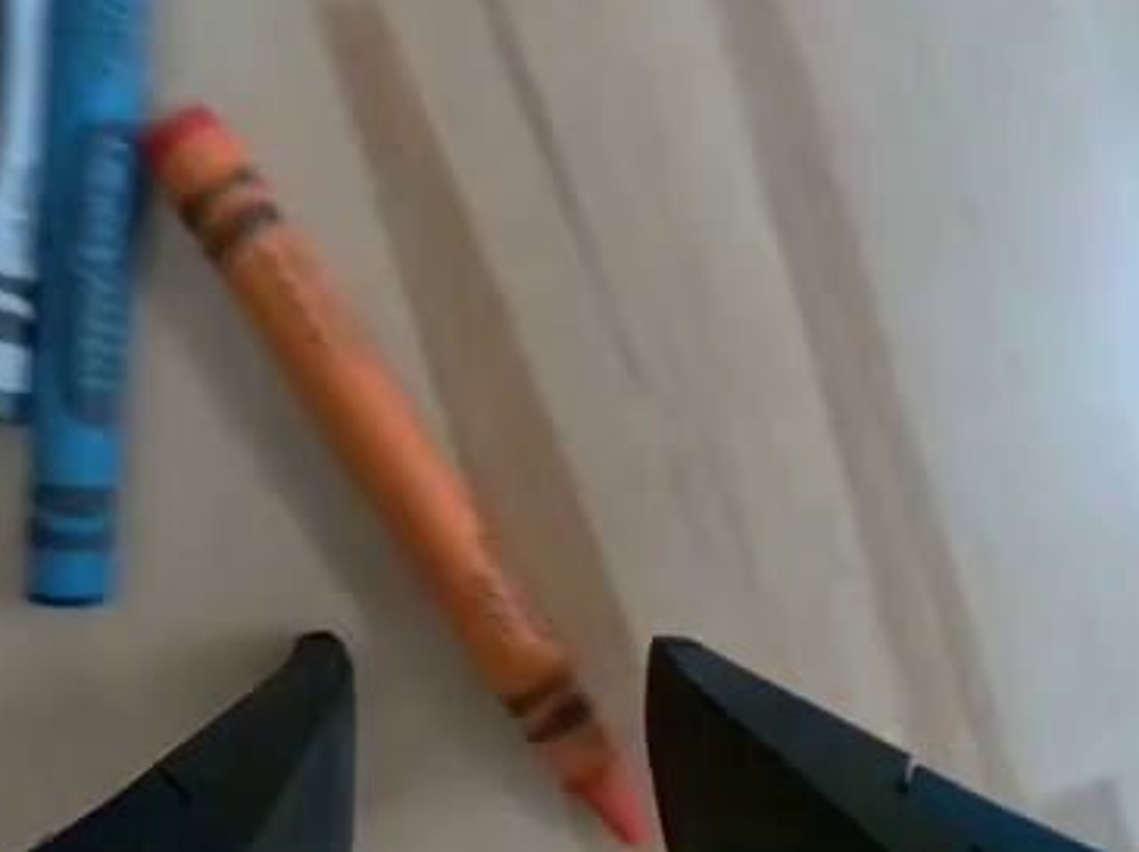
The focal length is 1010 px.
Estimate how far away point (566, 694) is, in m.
0.11
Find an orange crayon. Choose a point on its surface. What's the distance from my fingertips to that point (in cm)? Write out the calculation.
Where the fingertips would meet: at (520, 676), depth ≈ 10.9 cm
Orange crayon: at (198, 163), depth ≈ 9.9 cm
Ahead = object depth − fingertip depth = 9.9 − 10.9 = -1.0 cm
Right of the fingertips ≈ -3.3 cm
Down from the fingertips ≈ -5.2 cm
Straight-line distance = √(ahead² + right² + down²) = √((-1.0)² + (-3.3)² + (-5.2)²) = 6.2 cm
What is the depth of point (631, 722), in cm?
11.8
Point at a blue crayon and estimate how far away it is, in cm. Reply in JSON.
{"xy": [85, 7], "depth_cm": 9.4}
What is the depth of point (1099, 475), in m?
0.13
